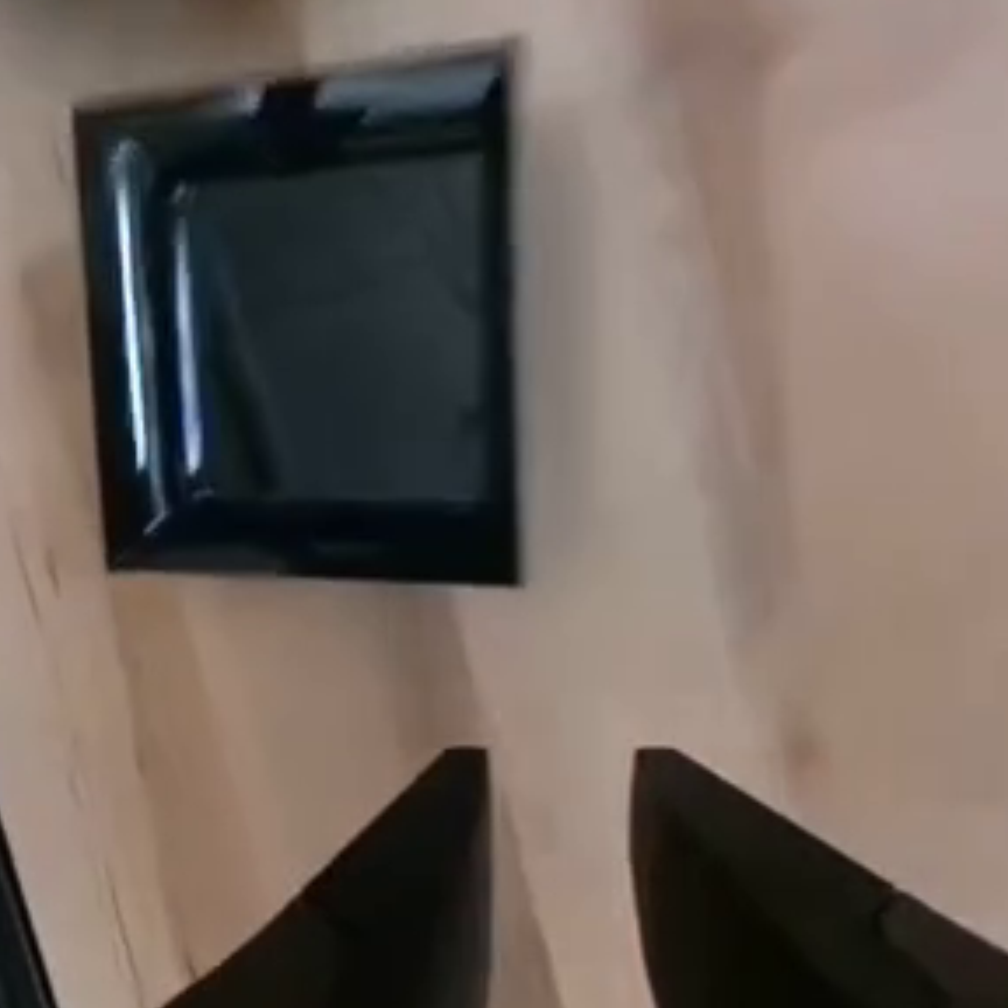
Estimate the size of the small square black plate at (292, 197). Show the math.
Actual size ≈ 6.2 cm
Edge pixels: (292, 78), (300, 571)
Size in pixels = √((300 - 292)² + (571 - 78)²) = 493 px
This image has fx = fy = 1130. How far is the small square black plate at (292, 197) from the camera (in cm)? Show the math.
Distance = focal length × actual size / size in pixels = 1130 × 6.2 / 493 = 14.2 cm
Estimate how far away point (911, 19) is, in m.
0.125
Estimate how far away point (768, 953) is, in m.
0.070
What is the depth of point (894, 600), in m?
0.137
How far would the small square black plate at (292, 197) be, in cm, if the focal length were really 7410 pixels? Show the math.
Distance = focal length × actual size / size in pixels = 7410 × 6.2 / 493 = 93.2 cm
